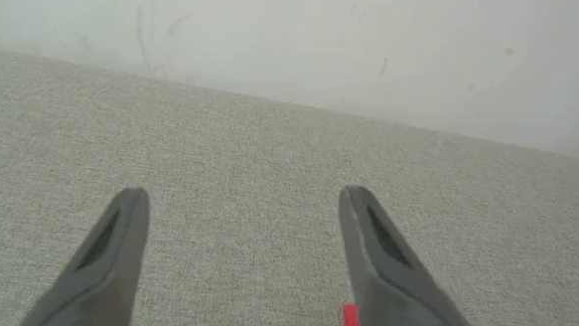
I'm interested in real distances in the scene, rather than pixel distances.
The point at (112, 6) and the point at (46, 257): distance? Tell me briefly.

Approximately 352 millimetres.

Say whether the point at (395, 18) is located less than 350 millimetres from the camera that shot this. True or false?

False

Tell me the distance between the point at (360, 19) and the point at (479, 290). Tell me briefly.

About 326 millimetres apart.

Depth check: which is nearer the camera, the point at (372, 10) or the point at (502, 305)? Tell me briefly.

The point at (502, 305) is closest.

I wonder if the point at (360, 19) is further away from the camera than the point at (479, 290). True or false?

True

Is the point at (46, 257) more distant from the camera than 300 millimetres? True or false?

False

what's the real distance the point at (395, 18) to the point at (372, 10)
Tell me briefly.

approx 26 millimetres

